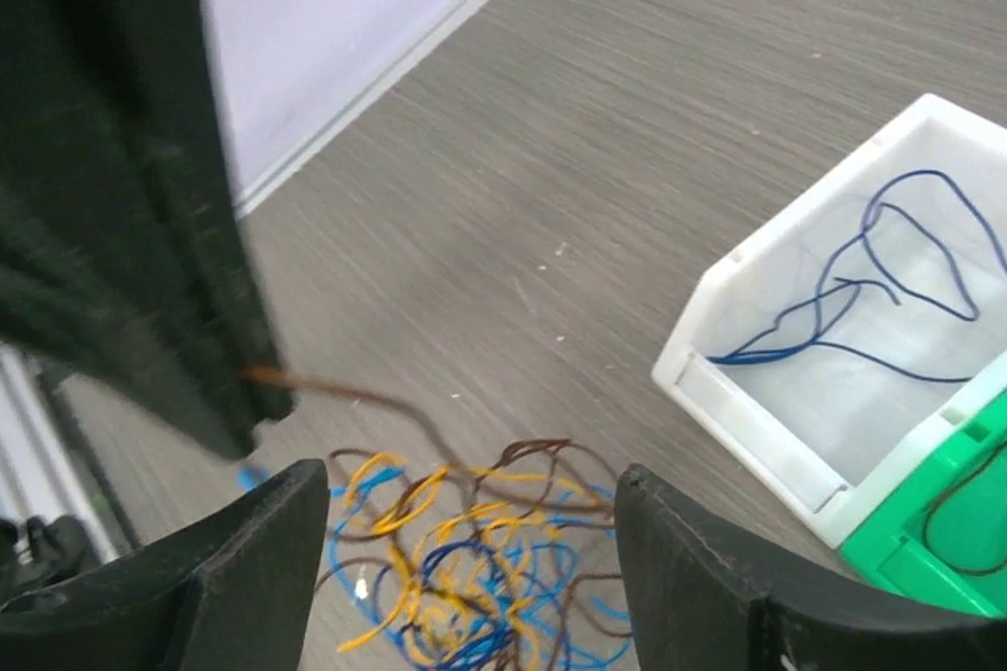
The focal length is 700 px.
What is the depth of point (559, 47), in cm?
54.0
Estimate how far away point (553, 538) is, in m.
0.374
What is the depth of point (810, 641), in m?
0.062
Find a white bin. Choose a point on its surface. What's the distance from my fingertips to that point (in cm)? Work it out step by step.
Where the fingertips would meet: pixel (465, 478), depth ≈ 14.9 cm
White bin: pixel (826, 421), depth ≈ 35.2 cm
Ahead = object depth - fingertip depth = 35.2 - 14.9 = 20.3 cm
Right of the fingertips ≈ 17.9 cm
Down from the fingertips ≈ -0.4 cm
Straight-line distance = √(ahead² + right² + down²) = √(20.3² + 17.9² + (-0.4)²) = 27.1 cm
